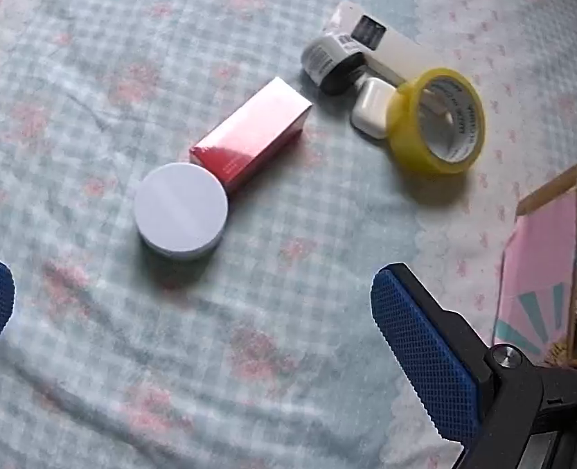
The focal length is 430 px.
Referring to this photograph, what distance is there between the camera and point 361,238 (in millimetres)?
367

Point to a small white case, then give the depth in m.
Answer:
(372, 104), 0.383 m

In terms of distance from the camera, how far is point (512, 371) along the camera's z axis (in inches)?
3.08

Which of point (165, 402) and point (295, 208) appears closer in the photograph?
point (165, 402)

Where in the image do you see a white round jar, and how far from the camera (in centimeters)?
[182,211], 29.8 centimeters

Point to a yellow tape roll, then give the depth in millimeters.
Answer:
[439, 120], 417 millimeters

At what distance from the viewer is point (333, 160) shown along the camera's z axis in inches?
14.88

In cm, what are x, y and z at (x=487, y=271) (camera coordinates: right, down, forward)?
(19.7, 4.4, 38.7)

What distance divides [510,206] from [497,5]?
291mm

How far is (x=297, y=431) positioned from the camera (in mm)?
313

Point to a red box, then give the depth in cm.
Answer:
(251, 136), 32.4 cm

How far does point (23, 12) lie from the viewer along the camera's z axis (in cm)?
34.1

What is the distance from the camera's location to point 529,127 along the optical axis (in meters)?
0.437

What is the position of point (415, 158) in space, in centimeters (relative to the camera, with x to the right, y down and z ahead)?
(11.6, -6.3, 36.9)

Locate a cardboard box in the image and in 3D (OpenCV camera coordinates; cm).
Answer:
[540, 273], at (22.7, 4.7, 33.4)

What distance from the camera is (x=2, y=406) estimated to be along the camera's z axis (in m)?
0.263

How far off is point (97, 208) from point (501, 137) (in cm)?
41.5

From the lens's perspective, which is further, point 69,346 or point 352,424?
point 352,424

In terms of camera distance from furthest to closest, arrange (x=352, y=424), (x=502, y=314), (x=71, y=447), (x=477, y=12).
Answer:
(x=477, y=12)
(x=502, y=314)
(x=352, y=424)
(x=71, y=447)

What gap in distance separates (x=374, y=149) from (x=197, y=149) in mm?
170

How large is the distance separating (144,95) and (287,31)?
16.2 centimetres

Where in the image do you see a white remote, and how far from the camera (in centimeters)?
[381, 39], 40.3 centimeters

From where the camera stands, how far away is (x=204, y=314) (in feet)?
1.053
